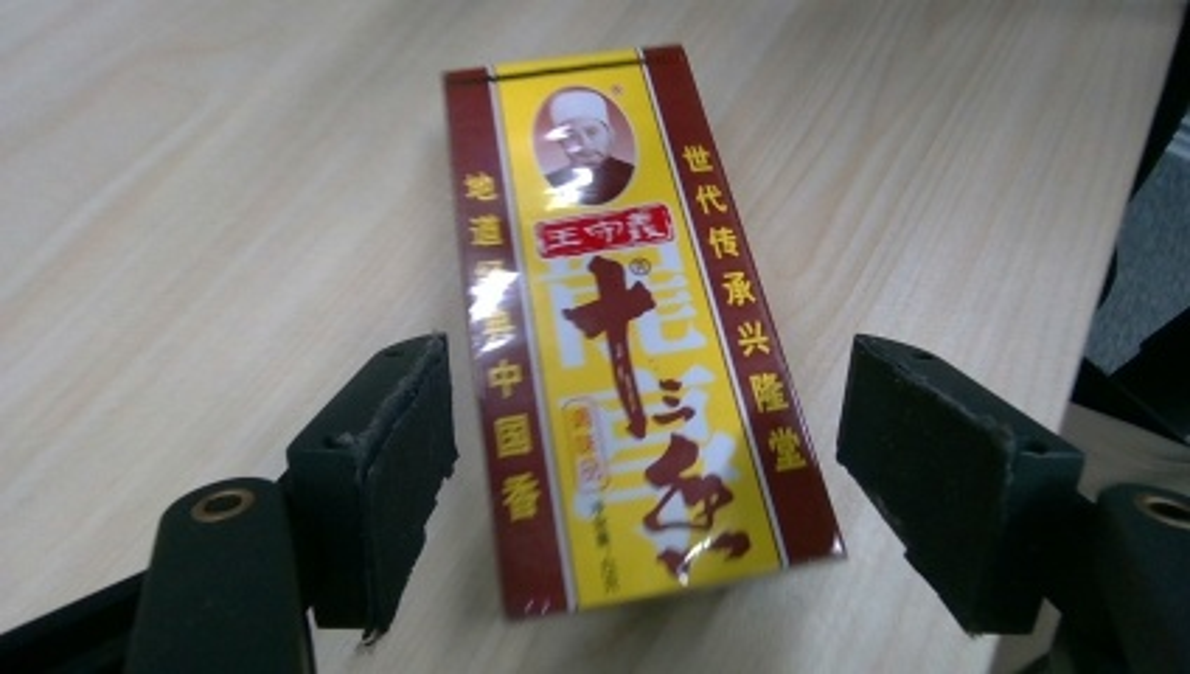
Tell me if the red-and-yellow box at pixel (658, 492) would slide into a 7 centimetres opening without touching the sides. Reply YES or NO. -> YES
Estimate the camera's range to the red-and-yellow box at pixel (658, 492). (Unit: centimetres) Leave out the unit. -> 10.5
